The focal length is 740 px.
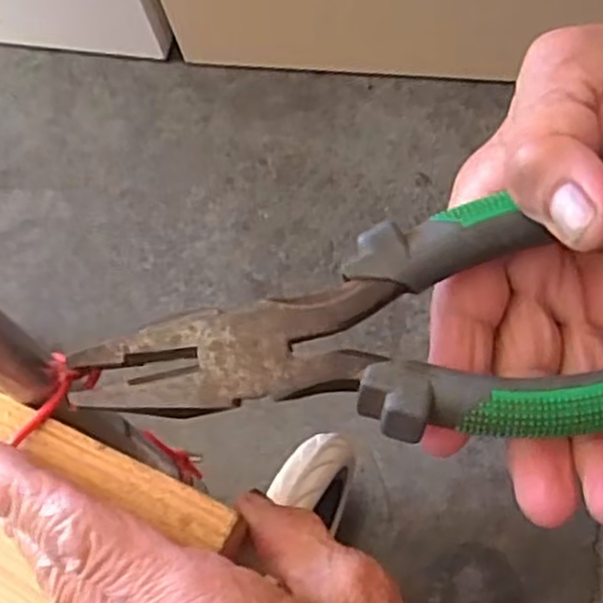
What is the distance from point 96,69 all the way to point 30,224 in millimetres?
155

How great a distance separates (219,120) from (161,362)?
0.49 metres

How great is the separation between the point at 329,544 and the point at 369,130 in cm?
49.2

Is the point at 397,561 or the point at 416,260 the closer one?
the point at 416,260

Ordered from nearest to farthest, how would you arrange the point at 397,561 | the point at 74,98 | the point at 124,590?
the point at 124,590 → the point at 397,561 → the point at 74,98

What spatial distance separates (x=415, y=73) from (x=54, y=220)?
32.7 cm

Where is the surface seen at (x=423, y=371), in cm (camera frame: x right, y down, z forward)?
(3.3, 1.9, 19.6)

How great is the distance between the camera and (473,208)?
0.666 feet

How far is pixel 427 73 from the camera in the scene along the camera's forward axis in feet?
2.12

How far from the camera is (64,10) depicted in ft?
2.22

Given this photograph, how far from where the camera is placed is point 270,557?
0.665ft

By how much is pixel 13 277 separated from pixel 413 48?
0.37m

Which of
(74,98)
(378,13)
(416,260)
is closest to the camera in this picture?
(416,260)

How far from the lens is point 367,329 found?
1.858ft

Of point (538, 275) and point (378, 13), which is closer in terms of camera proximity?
point (538, 275)

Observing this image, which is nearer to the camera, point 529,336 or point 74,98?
point 529,336

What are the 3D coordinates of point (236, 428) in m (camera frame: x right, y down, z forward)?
(-0.048, 0.096, 0.552)

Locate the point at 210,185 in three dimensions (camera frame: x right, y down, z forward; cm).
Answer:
(-7.3, -9.4, 64.0)

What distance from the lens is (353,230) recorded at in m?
0.60

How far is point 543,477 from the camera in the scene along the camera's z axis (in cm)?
19.4

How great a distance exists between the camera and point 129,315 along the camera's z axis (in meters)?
0.60

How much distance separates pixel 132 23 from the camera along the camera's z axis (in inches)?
26.45
